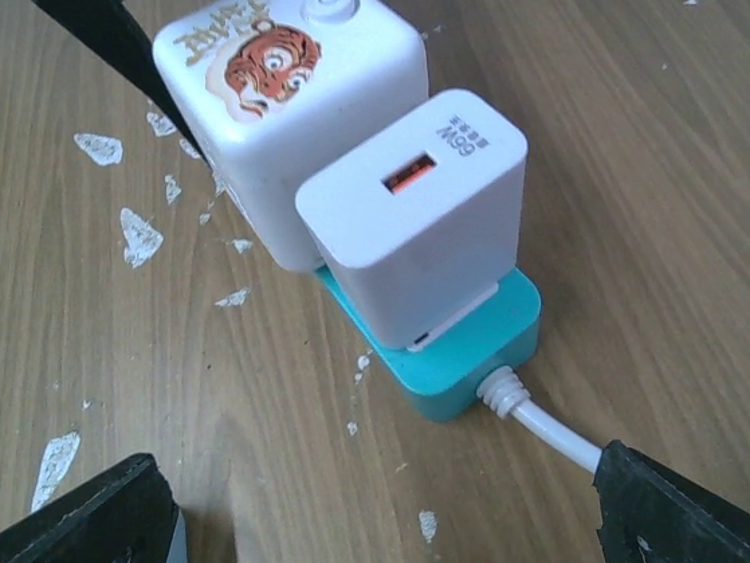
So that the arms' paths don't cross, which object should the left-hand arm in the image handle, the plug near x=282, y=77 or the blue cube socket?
the plug

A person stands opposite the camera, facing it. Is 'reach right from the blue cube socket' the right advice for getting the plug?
yes

